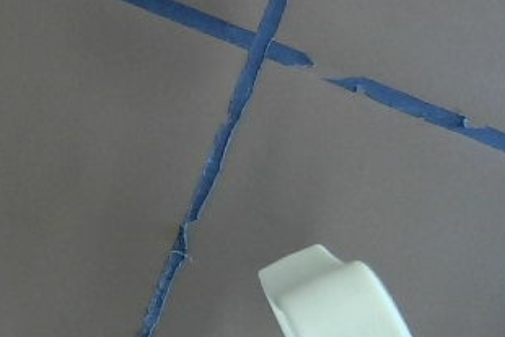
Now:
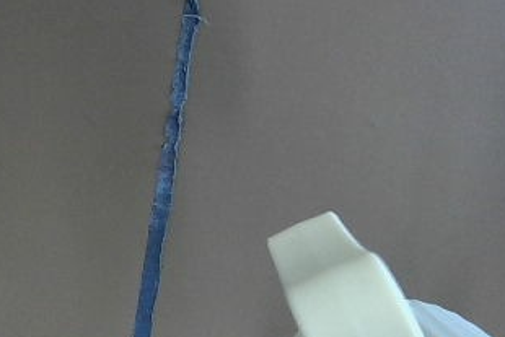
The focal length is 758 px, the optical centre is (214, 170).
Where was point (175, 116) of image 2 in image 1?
[144, 336]
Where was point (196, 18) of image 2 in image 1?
[182, 255]
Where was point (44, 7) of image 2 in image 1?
[49, 221]
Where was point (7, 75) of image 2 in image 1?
[1, 273]
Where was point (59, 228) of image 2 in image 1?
out of view
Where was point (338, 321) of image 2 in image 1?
moved
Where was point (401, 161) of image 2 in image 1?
out of view
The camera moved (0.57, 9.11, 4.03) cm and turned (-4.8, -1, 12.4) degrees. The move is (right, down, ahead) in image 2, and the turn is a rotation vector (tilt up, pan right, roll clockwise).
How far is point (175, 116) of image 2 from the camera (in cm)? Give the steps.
Match in image 1: (144, 336)
Lens distortion: small
With the camera's turn undone = (144, 336) rotated by (4.8, 1, -12.4) degrees = (188, 280)
Disparity in y = 280 - 116 = 164 px
Pixels from centre = 280 - 170 = 110 px
Depth = (focal length * move down - pixels from centre * move ahead) / disparity = (758 * 9.11 - 110 * 4.03) / 164 = (6905.38 - 443.3) / 164 = 6462.08 / 164 = 39.4 cm
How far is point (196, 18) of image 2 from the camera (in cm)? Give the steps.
Match in image 1: (182, 255)
Lens distortion: small
With the camera's turn undone = (182, 255) rotated by (4.8, 1, -12.4) degrees = (207, 195)
Disparity in y = 195 - 18 = 177 px
Pixels from centre = 195 - 170 = 25 px
Depth = (focal length * move down - pixels from centre * move ahead) / disparity = (758 * 9.11 - 25 * 4.03) / 177 = (6905.38 - 100.75) / 177 = 6804.63 / 177 = 38.4 cm
